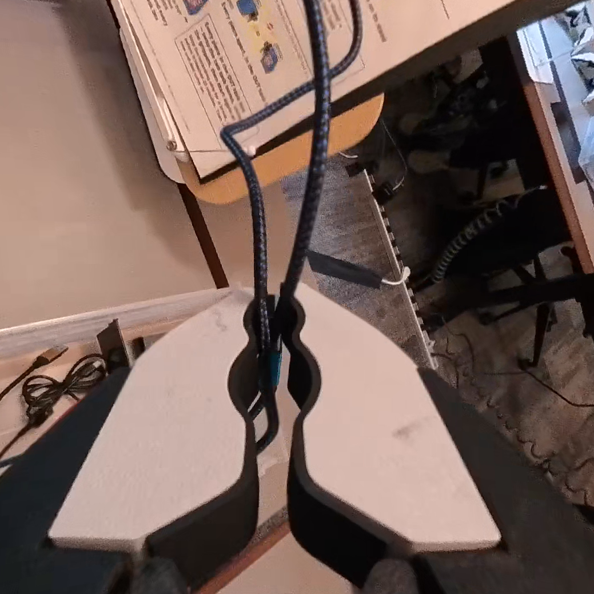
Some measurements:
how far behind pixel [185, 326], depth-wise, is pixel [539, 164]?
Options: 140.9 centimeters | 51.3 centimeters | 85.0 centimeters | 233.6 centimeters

140.9 centimeters

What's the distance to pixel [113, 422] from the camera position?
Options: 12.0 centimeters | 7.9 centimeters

7.9 centimeters

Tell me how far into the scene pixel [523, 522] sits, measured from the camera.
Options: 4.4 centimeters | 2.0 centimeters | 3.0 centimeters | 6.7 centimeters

6.7 centimeters

